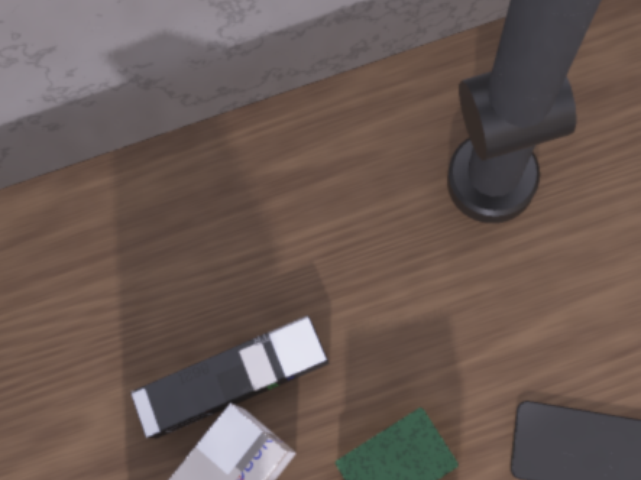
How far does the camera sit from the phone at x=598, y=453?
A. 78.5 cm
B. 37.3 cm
A
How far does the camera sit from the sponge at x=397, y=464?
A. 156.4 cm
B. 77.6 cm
B
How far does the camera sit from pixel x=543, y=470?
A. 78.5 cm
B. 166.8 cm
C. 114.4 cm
A
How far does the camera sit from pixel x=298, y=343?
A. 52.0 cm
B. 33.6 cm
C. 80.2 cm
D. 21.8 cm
C
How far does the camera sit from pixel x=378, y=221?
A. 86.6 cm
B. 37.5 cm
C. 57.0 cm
A
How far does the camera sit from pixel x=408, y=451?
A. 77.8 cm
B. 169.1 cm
A
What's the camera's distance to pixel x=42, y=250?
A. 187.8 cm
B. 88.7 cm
B
